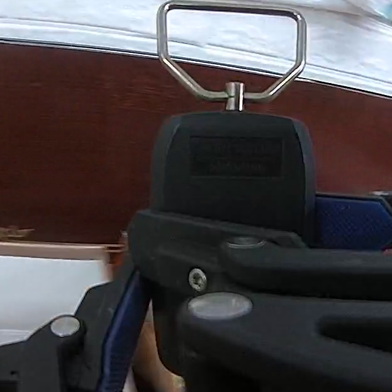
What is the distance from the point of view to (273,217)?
11.1 cm

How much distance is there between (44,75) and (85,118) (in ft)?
0.197

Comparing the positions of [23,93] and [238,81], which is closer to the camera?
[23,93]

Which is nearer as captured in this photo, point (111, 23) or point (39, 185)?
point (111, 23)

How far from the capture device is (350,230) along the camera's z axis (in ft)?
0.382

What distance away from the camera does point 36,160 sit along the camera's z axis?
37.0cm

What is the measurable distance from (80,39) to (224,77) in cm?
15.1

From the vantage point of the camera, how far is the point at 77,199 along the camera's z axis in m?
0.407

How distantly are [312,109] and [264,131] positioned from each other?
347mm

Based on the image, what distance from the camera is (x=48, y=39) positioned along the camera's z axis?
0.328 meters

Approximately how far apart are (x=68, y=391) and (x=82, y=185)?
349mm

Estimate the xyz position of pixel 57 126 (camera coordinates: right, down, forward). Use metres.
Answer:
(-0.137, -0.066, 0.359)

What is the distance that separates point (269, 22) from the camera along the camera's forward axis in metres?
0.382

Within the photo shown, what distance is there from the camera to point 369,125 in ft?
1.526

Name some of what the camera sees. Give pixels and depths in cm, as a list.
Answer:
- brown board [30,133]: 35.4 cm
- scale [234,176]: 11.0 cm

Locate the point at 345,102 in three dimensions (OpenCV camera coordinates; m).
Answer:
(0.182, -0.112, 0.435)

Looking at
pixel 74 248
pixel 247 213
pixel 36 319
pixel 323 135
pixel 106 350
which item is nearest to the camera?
pixel 106 350

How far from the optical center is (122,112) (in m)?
0.370
